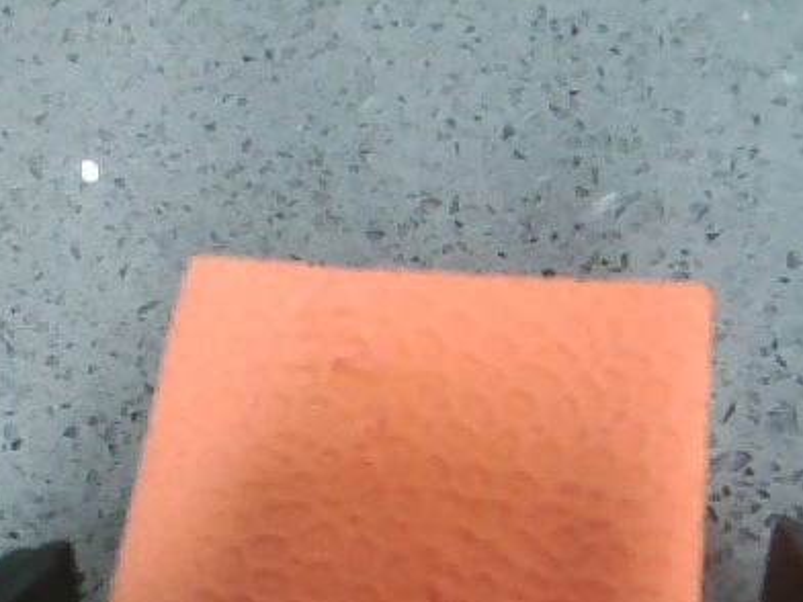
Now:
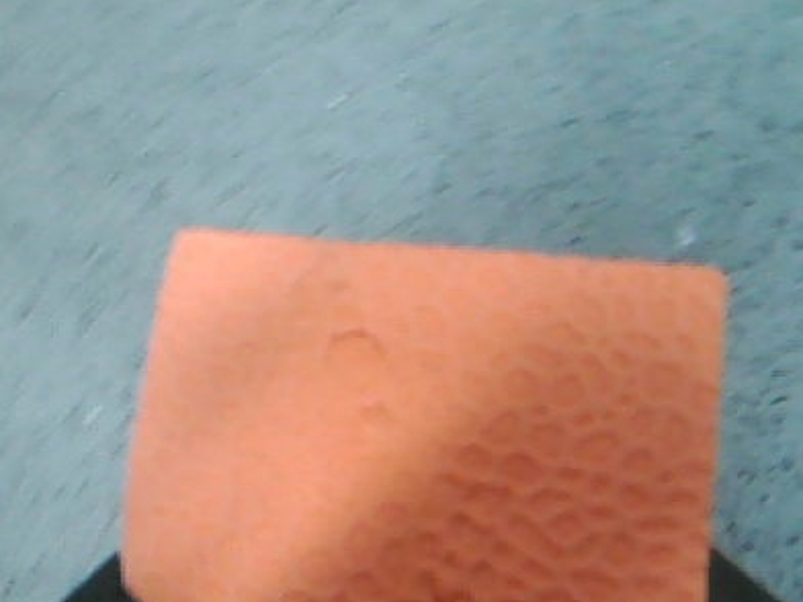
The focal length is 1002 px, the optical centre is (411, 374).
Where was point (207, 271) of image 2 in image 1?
moved
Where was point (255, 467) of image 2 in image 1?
moved
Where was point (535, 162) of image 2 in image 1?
[123, 372]
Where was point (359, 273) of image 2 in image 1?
moved
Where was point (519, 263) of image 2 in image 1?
moved
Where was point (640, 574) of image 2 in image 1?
moved
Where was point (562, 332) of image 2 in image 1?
moved
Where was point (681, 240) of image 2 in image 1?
hidden
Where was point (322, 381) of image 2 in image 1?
moved
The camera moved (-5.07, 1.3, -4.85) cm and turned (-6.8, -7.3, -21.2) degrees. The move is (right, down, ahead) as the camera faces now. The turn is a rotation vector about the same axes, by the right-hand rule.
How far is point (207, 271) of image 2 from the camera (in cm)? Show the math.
In image 1: it moved, so can't triangulate
Depth ~ 10.2 cm
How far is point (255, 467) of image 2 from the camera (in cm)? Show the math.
In image 1: it moved, so can't triangulate
Depth ~ 9.6 cm
